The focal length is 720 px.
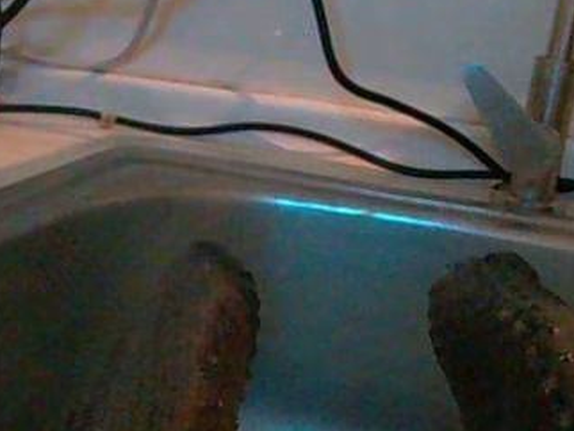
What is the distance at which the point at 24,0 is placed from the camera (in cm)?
46.4

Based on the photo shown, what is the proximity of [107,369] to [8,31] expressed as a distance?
53.2 cm

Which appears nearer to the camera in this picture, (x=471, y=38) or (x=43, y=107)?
(x=471, y=38)

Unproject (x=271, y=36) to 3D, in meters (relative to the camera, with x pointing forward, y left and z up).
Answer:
(0.495, 0.010, 0.125)

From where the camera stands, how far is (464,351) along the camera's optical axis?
0.306ft

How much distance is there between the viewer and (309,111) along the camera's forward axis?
50.0 cm

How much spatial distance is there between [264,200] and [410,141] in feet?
0.39

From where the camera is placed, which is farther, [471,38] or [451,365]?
[471,38]

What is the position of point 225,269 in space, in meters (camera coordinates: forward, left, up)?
(0.096, 0.008, -0.007)

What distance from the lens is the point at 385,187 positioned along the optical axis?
1.440 feet

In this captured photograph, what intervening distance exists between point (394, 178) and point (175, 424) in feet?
1.37

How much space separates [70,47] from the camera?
0.54m

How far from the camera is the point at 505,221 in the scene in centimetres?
41.0

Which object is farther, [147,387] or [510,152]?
[510,152]

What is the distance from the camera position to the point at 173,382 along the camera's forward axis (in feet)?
0.23

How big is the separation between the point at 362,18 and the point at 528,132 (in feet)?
0.46

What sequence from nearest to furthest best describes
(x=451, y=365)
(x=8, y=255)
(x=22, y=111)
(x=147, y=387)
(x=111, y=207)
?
(x=147, y=387), (x=451, y=365), (x=8, y=255), (x=111, y=207), (x=22, y=111)

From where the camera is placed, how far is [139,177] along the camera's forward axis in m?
0.43

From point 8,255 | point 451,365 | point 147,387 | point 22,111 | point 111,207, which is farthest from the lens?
point 22,111

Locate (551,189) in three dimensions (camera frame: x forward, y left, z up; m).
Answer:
(0.420, -0.158, 0.016)

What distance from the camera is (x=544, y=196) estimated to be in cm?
42.0

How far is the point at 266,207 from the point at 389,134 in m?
0.11

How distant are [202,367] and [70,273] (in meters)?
0.30
